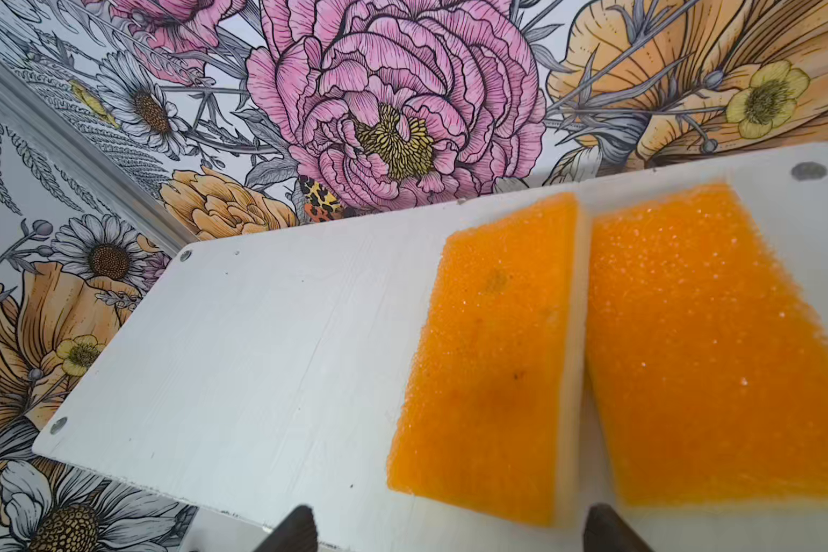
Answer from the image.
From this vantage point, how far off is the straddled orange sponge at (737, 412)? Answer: Roughly 10.6cm.
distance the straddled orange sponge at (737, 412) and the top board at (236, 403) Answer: Estimated: 24.1cm.
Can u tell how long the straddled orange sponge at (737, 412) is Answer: About 11.3cm, I think.
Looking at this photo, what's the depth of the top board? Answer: Roughly 21.7cm.
